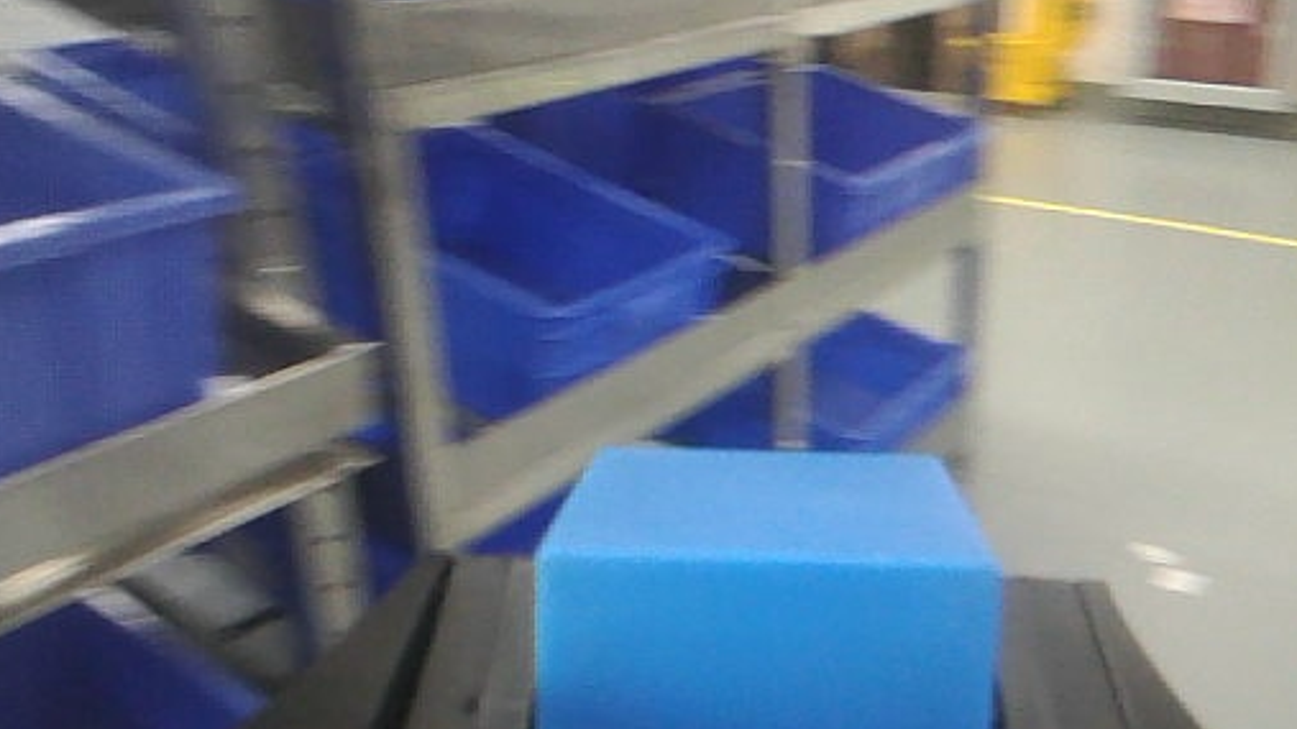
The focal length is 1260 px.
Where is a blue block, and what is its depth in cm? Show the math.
Pixel: (766, 627)
Edges: (539, 706), (991, 719)
Size in pixels = sqrt((991 - 539)**2 + (719 - 706)**2) = 452 px
Physical size ~ 3.4 cm
Depth = focal length * physical size / size in pixels = 1260 * 3.4 / 452 = 9.5 cm
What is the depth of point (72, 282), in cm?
72.5
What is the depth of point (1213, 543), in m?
2.37
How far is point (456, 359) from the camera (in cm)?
124.0
